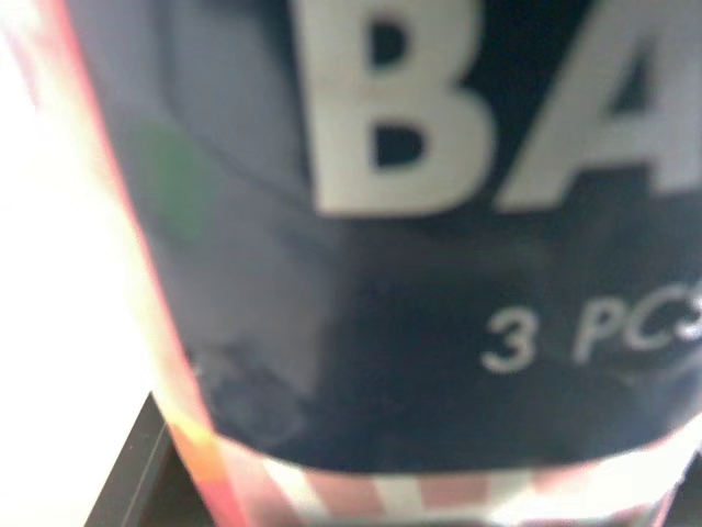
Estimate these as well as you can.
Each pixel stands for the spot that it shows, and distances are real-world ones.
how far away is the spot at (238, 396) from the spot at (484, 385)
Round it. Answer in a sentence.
I'd say 4 cm.
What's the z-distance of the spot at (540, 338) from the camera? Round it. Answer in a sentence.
That's 6 cm.
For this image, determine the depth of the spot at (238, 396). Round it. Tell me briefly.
Close to 8 cm.
